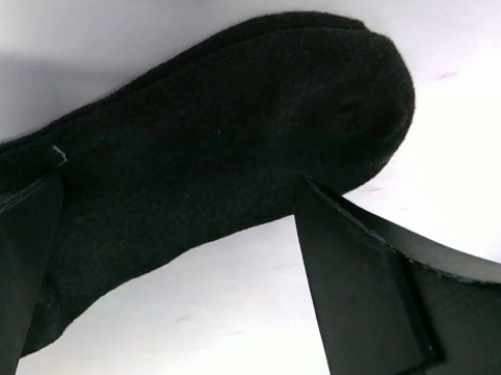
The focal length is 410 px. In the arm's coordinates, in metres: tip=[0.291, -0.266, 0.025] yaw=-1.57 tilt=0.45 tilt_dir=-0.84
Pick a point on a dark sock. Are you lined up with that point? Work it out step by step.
Dark sock: pixel (190, 157)
Where the gripper would land: (169, 167)
Offset right in the picture ≈ 0.008 m
Offset up in the picture ≈ 0.003 m
Picture right, in the arm's axes = (cos(yaw), sin(yaw)) = (cos(-1.57), sin(-1.57)) = (0.001, -1.000)
Picture up, in the arm's axes = (-sin(yaw), cos(yaw)) = (1.000, 0.001)
Move = offset right × picture right + offset up × picture up = 0.008 × (0.001, -1.000) + 0.003 × (1.000, 0.001) = (0.003, -0.008) m
Goal = tip + move = (0.291, -0.266) + (0.003, -0.008) = (0.294, -0.274) m
Length of the move = √(0.003² + (-0.008)²) = 0.009 m
Lined up (within 0.02 m)? 0.009 < 0.02, so yes
